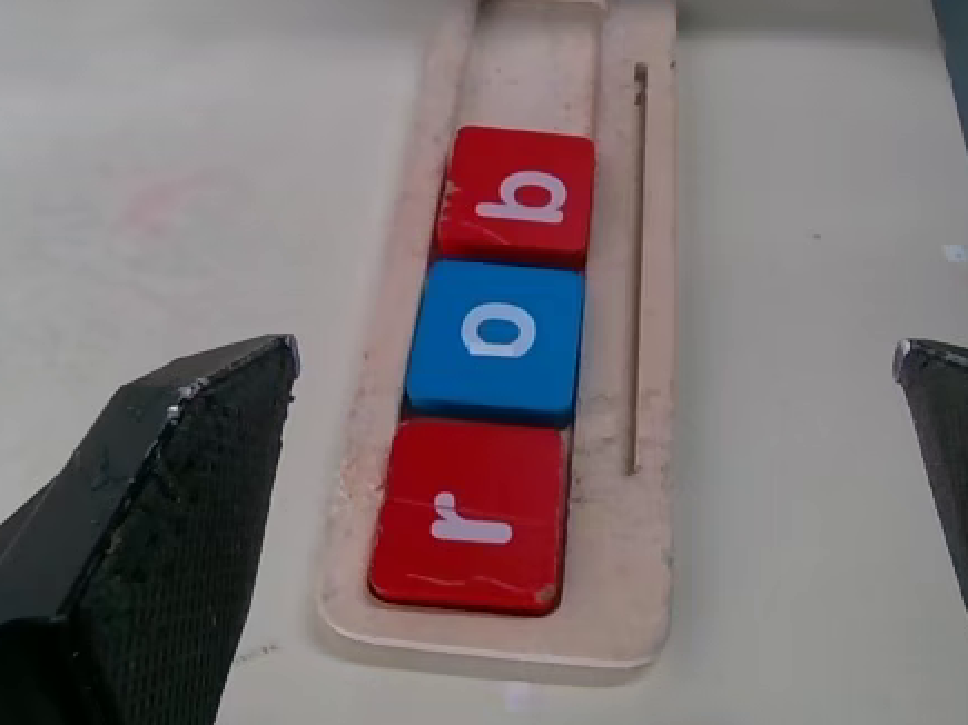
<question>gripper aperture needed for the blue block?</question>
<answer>31 mm</answer>
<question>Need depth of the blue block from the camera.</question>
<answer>168 mm</answer>
